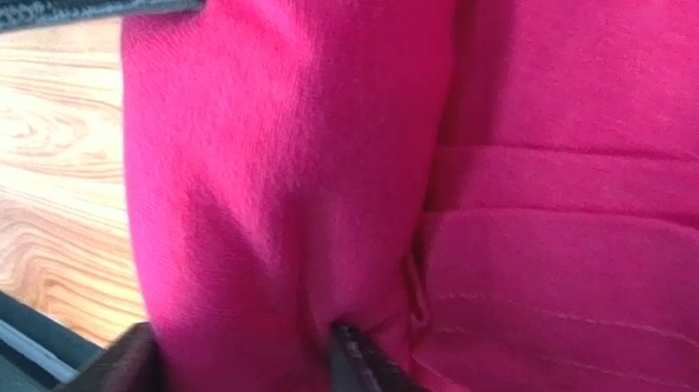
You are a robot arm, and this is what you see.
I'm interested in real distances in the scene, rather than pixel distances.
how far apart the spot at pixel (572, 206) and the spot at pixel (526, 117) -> ~0.6in
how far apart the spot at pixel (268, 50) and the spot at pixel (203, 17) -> ~0.5in
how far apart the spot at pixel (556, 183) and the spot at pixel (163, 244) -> ~2.6in
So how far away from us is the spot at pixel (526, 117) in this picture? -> ~5.1in
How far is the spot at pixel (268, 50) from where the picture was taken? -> ~4.5in
